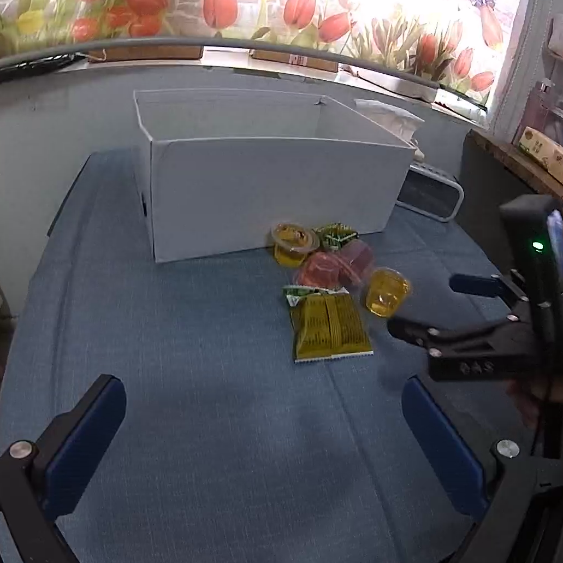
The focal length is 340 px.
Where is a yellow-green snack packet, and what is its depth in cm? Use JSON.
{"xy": [328, 329], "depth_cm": 26.2}
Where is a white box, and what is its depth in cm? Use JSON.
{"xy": [228, 164], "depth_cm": 26.2}
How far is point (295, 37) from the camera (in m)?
0.501
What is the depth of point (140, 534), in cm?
14.1
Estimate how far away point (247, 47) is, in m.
0.492
